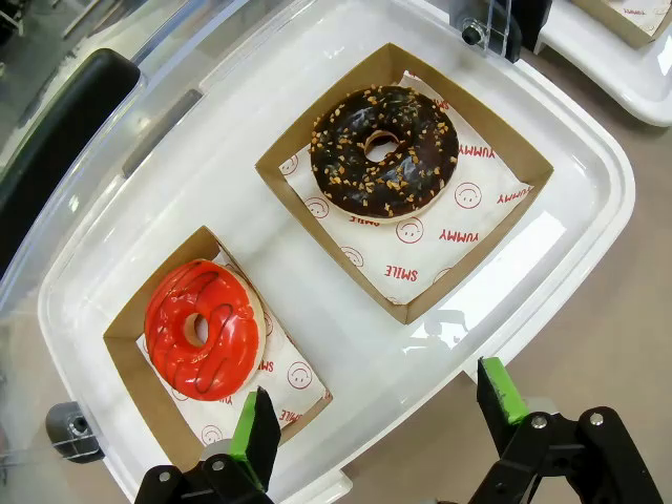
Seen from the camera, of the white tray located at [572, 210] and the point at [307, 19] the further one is the point at [307, 19].
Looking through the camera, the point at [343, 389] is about 22.9 centimeters away.
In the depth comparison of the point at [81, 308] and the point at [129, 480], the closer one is the point at [129, 480].
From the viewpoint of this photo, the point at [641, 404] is 20.8 centimeters away.
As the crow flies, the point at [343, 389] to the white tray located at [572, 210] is 19.3 centimeters.
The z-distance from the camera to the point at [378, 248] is 24.0 centimeters.
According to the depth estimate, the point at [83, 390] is 23.8 centimeters from the camera.
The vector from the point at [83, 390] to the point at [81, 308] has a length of 6.8 centimeters.
